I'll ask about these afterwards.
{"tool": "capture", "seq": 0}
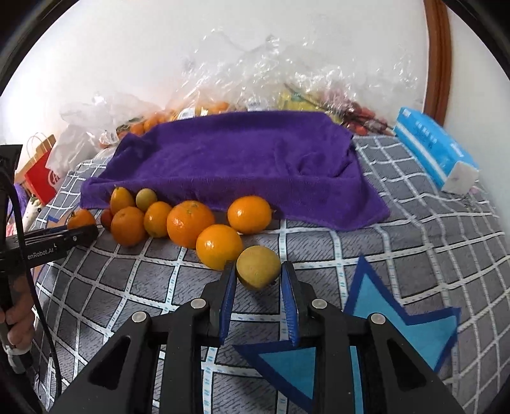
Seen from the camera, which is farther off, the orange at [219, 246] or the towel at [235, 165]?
The towel.
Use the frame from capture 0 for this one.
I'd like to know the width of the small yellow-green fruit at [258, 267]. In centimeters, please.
~2.7 cm.
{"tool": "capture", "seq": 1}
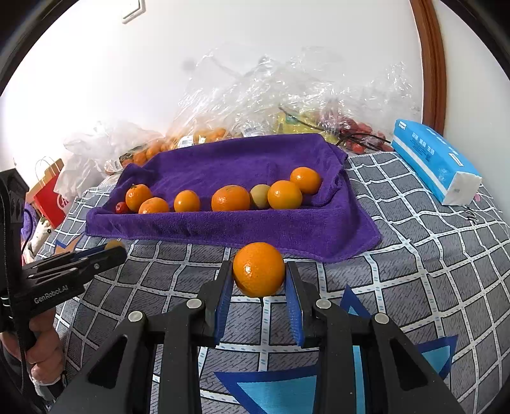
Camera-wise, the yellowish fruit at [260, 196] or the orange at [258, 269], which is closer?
The orange.
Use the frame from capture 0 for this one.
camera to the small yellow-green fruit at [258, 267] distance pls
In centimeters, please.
~10.8 cm.
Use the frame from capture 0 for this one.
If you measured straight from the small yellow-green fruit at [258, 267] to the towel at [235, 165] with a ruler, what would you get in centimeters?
~16.3 cm.
